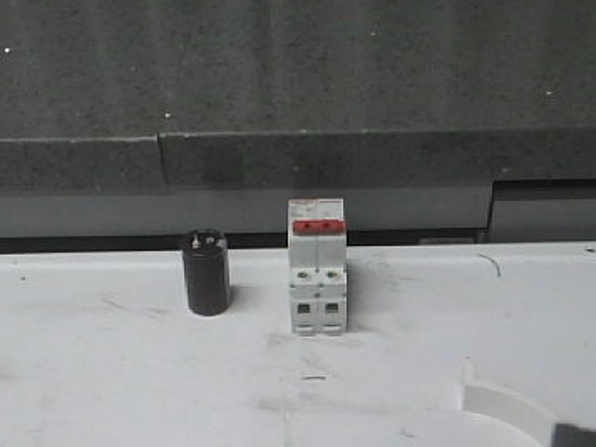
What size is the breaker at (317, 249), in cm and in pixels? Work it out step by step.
Real size ≈ 8.4 cm
Endpoints: (316, 199), (319, 331)
Size in pixels = √((319 − 316)² + (331 − 199)²) = 132 px
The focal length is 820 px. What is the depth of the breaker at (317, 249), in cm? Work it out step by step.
Distance = focal length × real size ÷ size in pixels = 820 × 8.4 ÷ 132 = 52.2 cm
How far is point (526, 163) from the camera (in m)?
0.543
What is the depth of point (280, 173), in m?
0.558
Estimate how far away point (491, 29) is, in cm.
65.8
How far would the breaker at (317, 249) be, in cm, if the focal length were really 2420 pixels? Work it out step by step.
Distance = focal length × real size ÷ size in pixels = 2420 × 8.4 ÷ 132 = 154.0 cm
